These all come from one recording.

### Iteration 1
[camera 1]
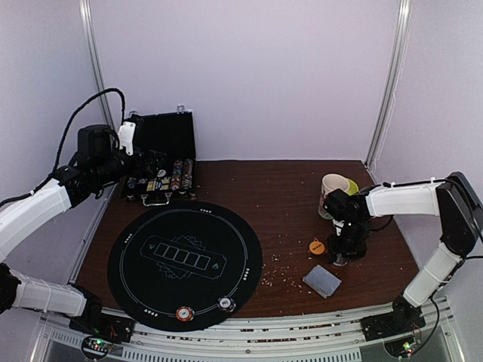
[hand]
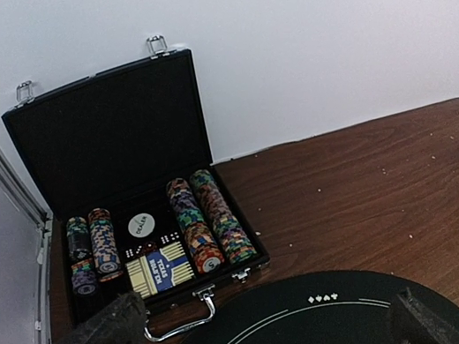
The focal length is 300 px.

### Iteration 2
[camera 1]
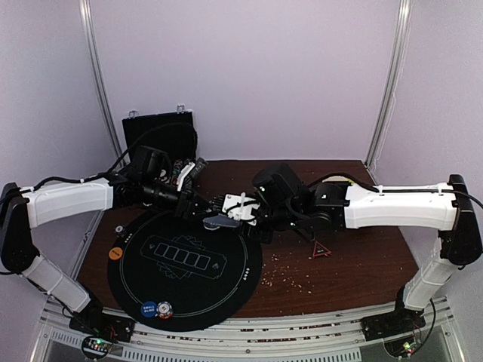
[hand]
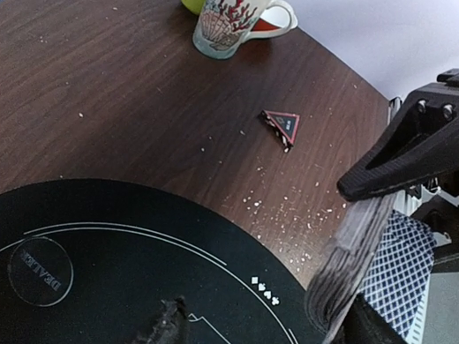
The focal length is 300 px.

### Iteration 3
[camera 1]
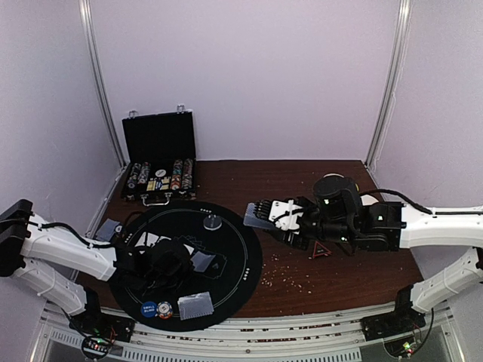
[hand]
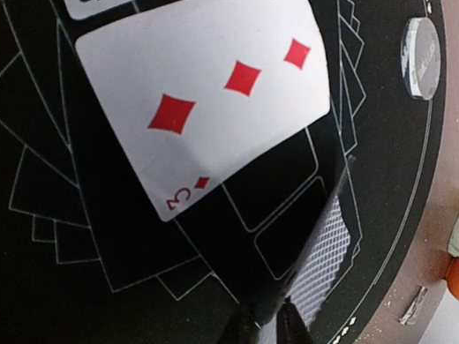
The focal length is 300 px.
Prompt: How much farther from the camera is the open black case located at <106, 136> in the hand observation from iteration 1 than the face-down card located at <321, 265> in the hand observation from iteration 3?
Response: 251 mm

